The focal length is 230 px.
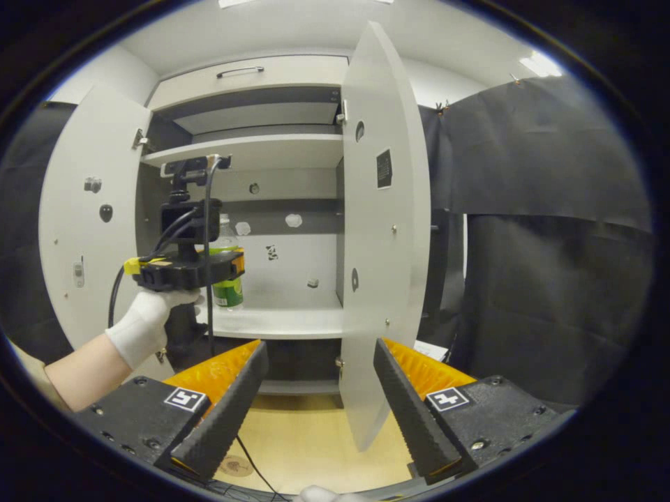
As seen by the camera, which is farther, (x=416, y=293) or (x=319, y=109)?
(x=319, y=109)

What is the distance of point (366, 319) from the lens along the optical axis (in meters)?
0.278

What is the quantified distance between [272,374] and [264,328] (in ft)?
0.701

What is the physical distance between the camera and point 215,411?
0.057m

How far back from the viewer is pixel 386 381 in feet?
0.367

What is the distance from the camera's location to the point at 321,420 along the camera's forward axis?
0.431 meters

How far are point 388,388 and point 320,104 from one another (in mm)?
669

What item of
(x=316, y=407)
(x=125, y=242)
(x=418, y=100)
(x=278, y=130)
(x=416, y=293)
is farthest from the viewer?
(x=418, y=100)

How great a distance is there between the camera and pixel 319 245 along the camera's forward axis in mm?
692

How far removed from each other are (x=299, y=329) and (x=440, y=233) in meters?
0.380

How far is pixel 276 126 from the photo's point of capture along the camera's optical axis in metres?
0.623

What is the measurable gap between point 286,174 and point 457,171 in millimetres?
827

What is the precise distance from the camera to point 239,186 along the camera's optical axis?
2.057 feet

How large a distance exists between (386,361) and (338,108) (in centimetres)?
66.6

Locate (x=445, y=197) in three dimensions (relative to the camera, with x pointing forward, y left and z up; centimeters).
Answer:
(99.0, -55.4, 30.1)

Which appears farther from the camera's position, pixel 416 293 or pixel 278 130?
pixel 278 130

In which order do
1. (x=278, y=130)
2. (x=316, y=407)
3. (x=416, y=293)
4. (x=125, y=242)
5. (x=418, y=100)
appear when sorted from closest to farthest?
1. (x=416, y=293)
2. (x=125, y=242)
3. (x=316, y=407)
4. (x=278, y=130)
5. (x=418, y=100)

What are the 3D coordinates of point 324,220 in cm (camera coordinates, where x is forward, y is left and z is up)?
(68.3, 3.0, 10.6)

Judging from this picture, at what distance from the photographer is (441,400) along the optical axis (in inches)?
2.50

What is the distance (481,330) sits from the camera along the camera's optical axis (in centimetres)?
79.3

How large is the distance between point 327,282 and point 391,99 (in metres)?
0.620

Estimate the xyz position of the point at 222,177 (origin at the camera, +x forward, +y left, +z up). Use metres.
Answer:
(0.612, 0.351, 0.270)

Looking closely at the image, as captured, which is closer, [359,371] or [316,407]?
[359,371]
